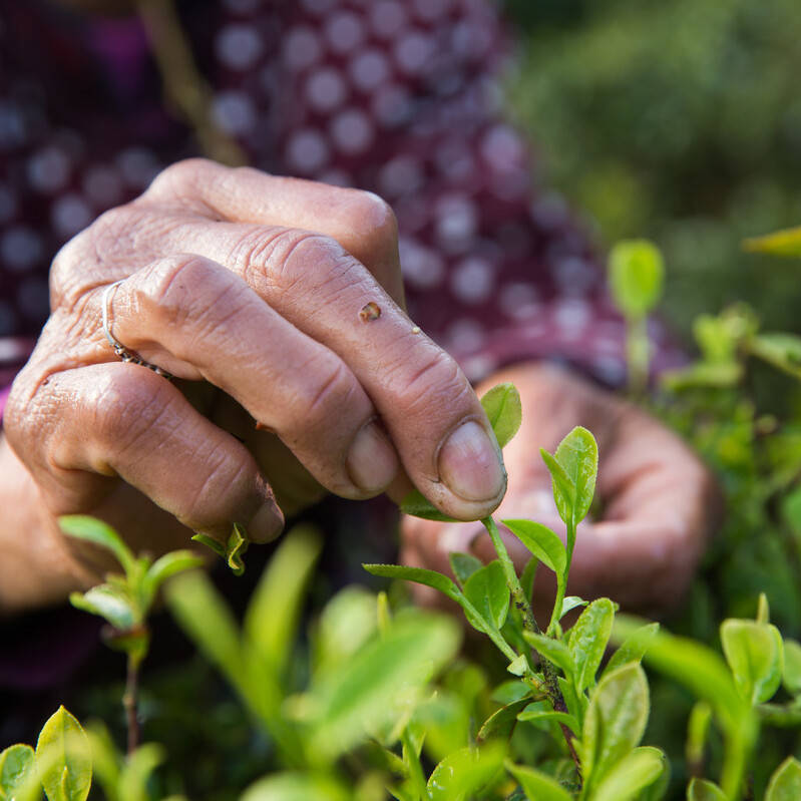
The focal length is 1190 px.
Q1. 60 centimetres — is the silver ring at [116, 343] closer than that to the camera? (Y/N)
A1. Y

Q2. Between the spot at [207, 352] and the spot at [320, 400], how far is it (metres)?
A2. 0.023 metres

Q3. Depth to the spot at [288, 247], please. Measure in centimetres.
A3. 22.9 centimetres

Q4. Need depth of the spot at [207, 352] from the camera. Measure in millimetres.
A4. 218 millimetres

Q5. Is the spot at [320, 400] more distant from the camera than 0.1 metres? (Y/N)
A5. Y

